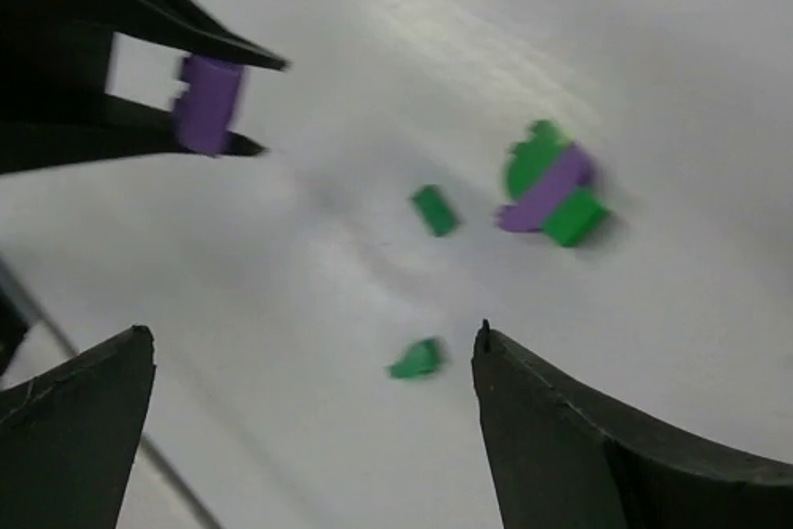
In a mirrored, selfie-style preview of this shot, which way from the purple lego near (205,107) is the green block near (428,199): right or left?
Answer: Left.
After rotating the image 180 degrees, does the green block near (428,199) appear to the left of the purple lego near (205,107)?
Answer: Yes.
